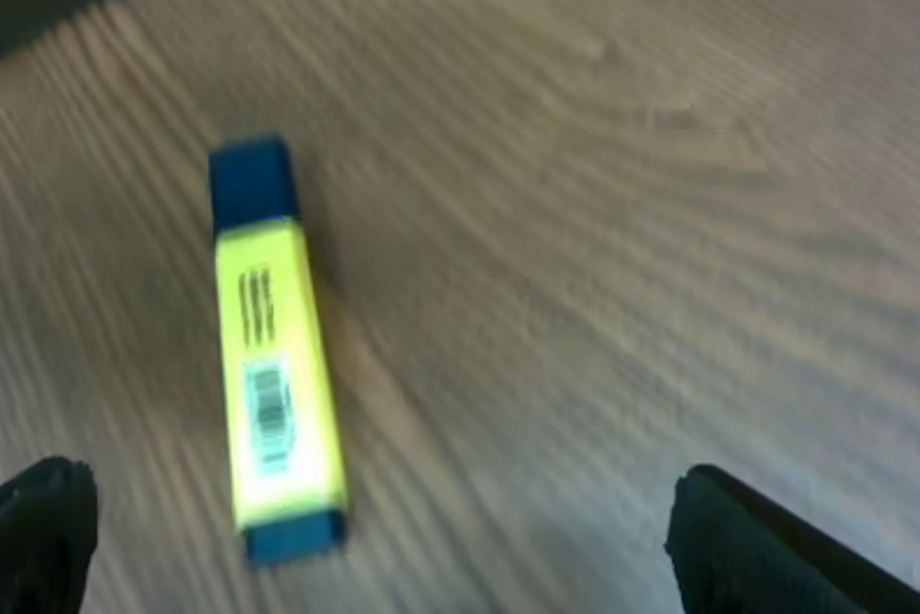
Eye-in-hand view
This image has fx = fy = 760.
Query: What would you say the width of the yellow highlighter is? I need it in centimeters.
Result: 2.4 centimeters.
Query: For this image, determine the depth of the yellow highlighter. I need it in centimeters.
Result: 17.8 centimeters.
